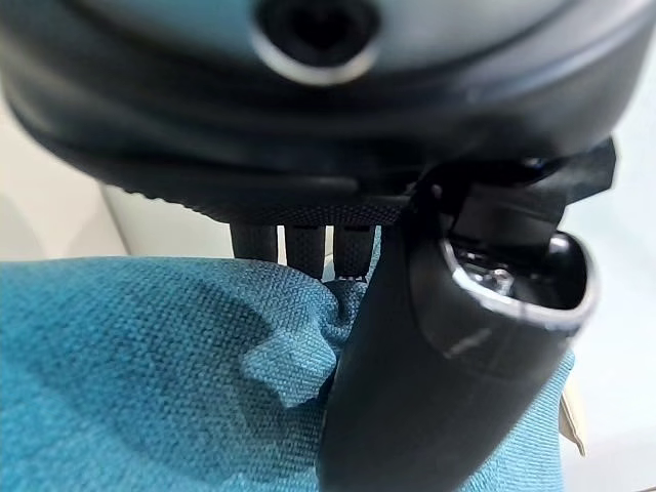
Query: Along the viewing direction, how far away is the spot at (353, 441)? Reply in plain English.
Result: Somewhere near 0.082 m.
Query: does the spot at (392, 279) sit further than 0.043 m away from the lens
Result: yep
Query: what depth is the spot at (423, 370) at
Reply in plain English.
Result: Depth: 0.066 m.
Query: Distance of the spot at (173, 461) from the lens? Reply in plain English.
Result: 0.074 m.
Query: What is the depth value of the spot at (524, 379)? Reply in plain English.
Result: Roughly 0.063 m from the viewpoint.
